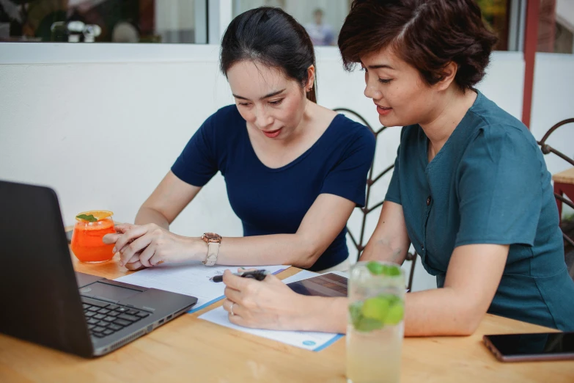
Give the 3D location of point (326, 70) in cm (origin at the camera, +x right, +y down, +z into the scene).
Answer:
(18, -56, 264)

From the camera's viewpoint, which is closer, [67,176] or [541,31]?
[67,176]

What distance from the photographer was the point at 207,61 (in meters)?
2.13

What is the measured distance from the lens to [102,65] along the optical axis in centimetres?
182

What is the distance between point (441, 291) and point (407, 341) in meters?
0.11

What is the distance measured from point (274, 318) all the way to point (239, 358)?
4.4 inches

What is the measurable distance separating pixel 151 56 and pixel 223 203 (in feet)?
2.11

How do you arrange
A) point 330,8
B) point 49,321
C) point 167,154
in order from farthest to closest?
point 330,8
point 167,154
point 49,321

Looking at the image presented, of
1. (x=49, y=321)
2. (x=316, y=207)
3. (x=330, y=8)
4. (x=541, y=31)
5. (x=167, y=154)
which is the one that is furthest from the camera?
(x=541, y=31)

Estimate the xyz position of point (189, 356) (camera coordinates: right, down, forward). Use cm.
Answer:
(-15, 25, 89)

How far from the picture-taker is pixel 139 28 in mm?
2133

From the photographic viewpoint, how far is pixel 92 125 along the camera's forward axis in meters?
1.81

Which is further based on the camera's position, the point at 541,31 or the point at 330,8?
the point at 541,31

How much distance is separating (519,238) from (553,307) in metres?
0.30

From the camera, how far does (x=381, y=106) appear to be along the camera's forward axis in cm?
122

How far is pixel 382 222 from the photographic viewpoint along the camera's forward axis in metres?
1.40

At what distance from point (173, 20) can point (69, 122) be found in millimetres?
721

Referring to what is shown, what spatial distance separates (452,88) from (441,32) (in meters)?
0.14

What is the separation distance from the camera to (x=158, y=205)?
170cm

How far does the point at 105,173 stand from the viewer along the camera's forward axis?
1.87 m

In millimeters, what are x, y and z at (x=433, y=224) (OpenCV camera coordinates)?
(315, 72, 1240)

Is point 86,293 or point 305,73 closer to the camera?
point 86,293

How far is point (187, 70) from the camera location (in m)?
2.07
